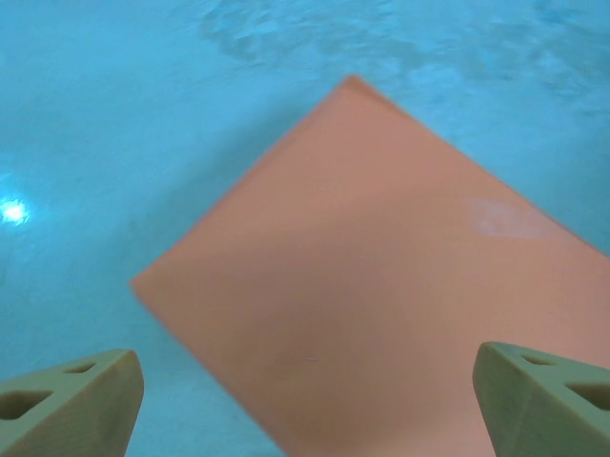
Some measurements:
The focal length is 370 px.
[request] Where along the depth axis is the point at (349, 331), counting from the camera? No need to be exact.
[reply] about 0.17 m
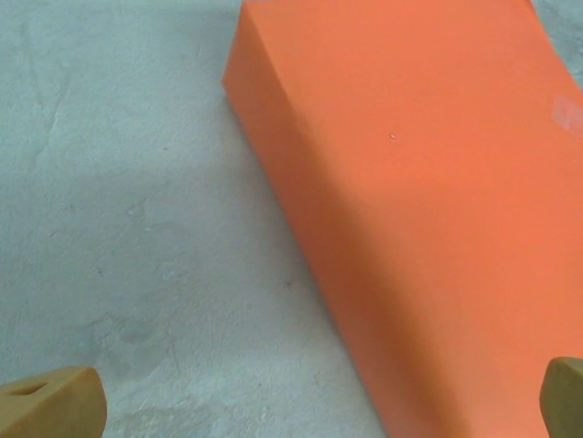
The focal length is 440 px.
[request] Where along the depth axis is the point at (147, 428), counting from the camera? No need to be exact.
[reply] about 0.19 m
